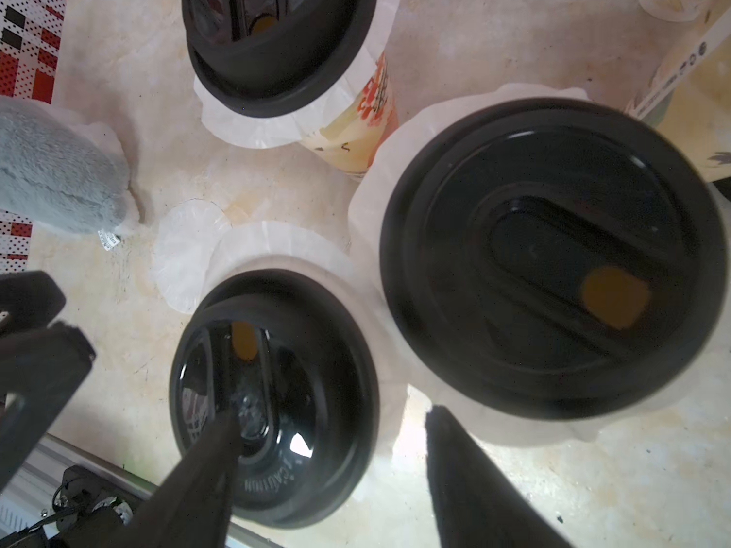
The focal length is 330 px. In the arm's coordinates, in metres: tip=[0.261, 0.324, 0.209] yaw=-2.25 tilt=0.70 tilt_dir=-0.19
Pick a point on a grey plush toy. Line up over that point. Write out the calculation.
Grey plush toy: at (10, 166)
Spot straight below the gripper: (345, 423)
Gap right in the image: about -0.365 m
Gap up in the image: about 0.155 m
Image right, in the arm's axes = (cos(yaw), sin(yaw)) = (cos(-2.25), sin(-2.25)) = (-0.628, -0.778)
Image up, in the arm's axes = (-sin(yaw), cos(yaw)) = (0.778, -0.628)
Move = gap right * image right + gap up * image up = -0.365 * (-0.628, -0.778) + 0.155 * (0.778, -0.628) = (0.350, 0.187) m
New position = tip + move = (0.261, 0.324) + (0.350, 0.187) = (0.611, 0.511) m
Distance to move = sqrt(0.350^2 + 0.187^2) = 0.397 m
Already lined up (within 0.02 m)? 0.397 >= 0.02, so no
